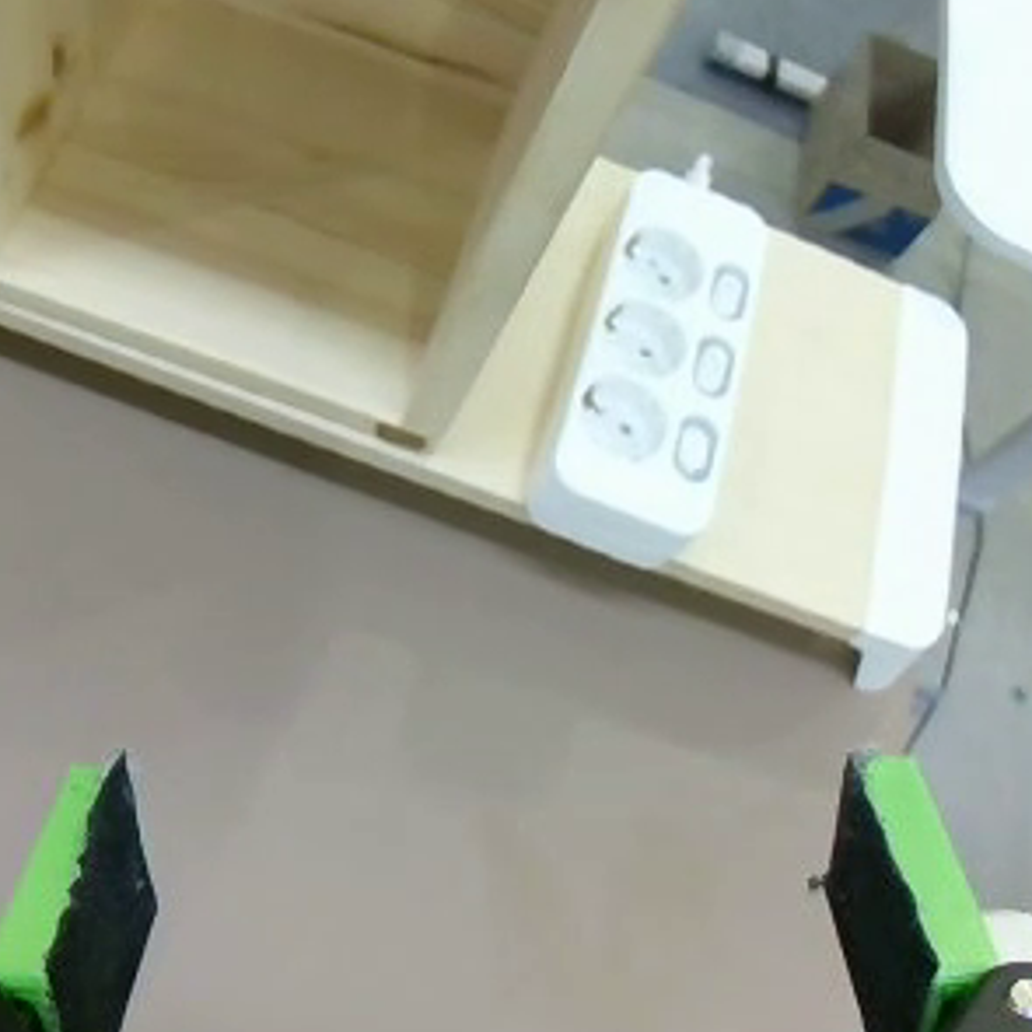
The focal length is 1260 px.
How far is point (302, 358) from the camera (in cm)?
50.5
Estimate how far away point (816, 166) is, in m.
1.926
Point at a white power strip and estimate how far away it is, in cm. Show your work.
Position in the image: (645, 355)
Opposite edges: (581, 344), (736, 396)
Span in the image = sqrt((736 - 581)^2 + (396 - 344)^2) = 163 px
Real span: about 7.0 cm
Distance from the camera = focal length * real span / span in the image = 1260 * 7.0 / 163 = 54.1 cm
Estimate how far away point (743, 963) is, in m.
0.511
